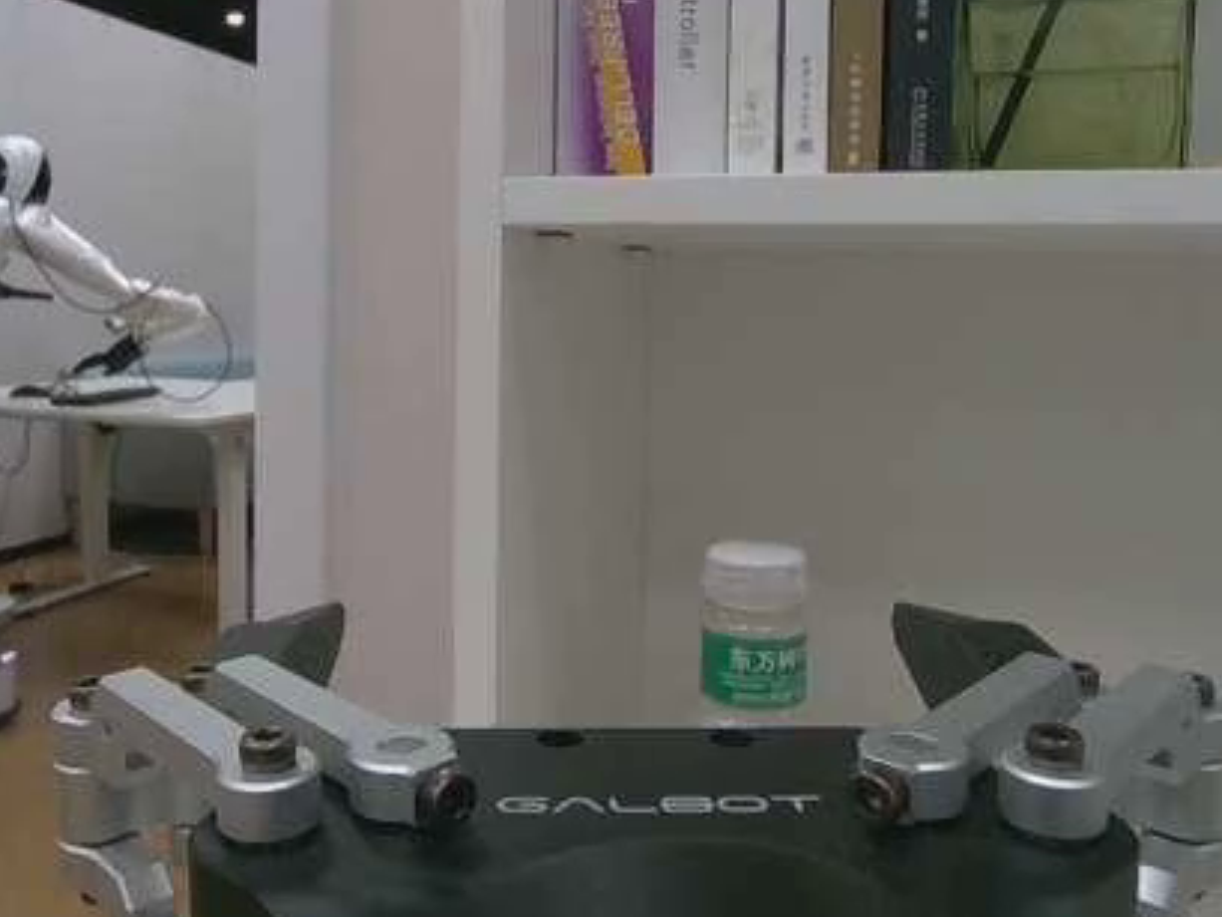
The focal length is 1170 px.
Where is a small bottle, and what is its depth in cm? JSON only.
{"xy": [751, 580], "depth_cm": 43.5}
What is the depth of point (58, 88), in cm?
445.9
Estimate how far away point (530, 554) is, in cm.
48.0
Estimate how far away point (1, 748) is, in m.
2.568
